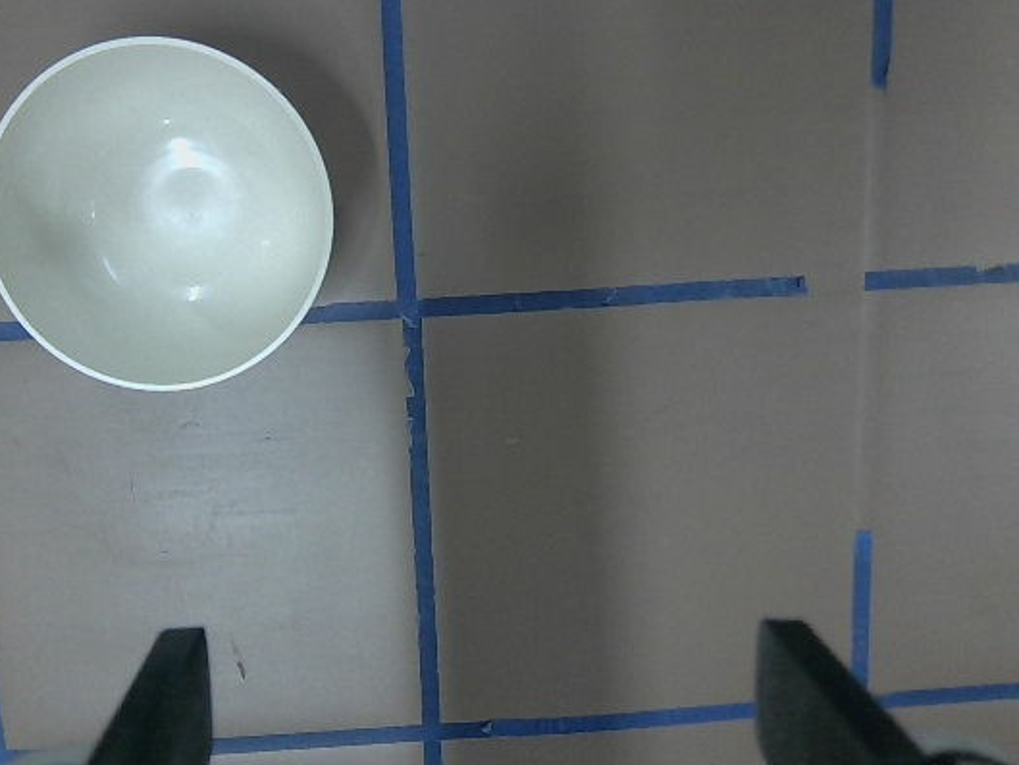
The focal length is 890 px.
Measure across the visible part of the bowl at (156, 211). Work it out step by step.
Actual size ≈ 15.2 cm
Opposite edges: (156, 37), (156, 390)
Apparent size = 390 − 37 = 353 px
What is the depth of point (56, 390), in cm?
46.7
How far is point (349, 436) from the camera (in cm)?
47.4
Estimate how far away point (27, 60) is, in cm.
44.1
